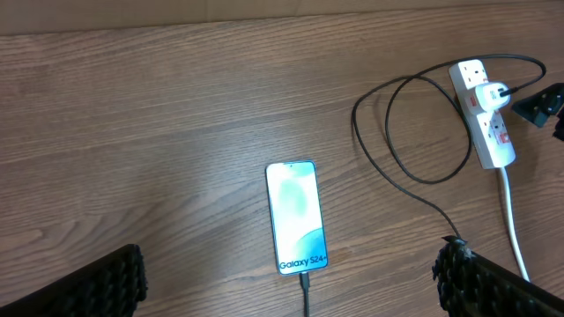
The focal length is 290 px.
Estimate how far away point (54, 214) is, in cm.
35.0
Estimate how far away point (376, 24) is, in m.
0.523
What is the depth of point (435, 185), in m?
0.498
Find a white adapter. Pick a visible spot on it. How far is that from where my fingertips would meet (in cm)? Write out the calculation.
Where the fingertips would meet: pixel (279, 260), depth ≈ 9.5 cm
White adapter: pixel (480, 99), depth ≈ 48.6 cm
Ahead = object depth − fingertip depth = 48.6 − 9.5 = 39.1 cm
Right of the fingertips ≈ 34.0 cm
Down from the fingertips ≈ -13.5 cm
Distance = √(ahead² + right² + down²) = √(39.1² + 34.0² + (-13.5)²) = 53.5 cm
